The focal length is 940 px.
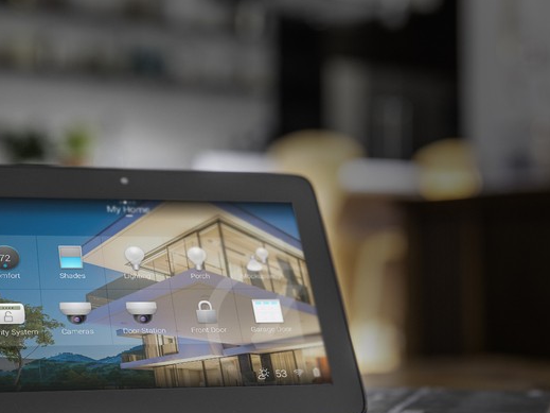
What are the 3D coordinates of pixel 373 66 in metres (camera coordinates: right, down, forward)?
(0.80, -1.13, 7.66)

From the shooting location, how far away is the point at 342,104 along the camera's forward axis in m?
7.51

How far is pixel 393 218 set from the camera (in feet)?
15.9

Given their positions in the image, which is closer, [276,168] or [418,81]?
[276,168]

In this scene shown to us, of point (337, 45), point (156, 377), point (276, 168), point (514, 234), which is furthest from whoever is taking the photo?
point (337, 45)

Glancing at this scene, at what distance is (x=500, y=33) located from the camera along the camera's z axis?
2.74 meters

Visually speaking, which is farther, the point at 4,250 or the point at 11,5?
the point at 11,5

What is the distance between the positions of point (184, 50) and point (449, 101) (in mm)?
2628

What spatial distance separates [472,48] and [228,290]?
248cm

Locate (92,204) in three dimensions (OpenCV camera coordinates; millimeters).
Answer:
(-102, -1, 525)

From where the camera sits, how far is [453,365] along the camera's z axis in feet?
4.09

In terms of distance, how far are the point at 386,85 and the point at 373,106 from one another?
244mm

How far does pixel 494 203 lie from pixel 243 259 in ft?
5.41

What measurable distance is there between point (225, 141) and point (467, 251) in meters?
4.81

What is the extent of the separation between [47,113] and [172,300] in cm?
585

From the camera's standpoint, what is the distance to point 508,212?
6.86ft

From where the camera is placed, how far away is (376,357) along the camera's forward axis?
446 cm

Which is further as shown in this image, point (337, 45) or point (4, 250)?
point (337, 45)

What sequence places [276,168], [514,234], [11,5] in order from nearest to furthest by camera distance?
[514,234] → [276,168] → [11,5]

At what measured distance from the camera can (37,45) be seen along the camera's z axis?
6.01m

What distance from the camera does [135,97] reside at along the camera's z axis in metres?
6.46

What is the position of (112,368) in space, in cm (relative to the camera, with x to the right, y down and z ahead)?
(-8, 8, 47)

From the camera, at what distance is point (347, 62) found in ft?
24.6
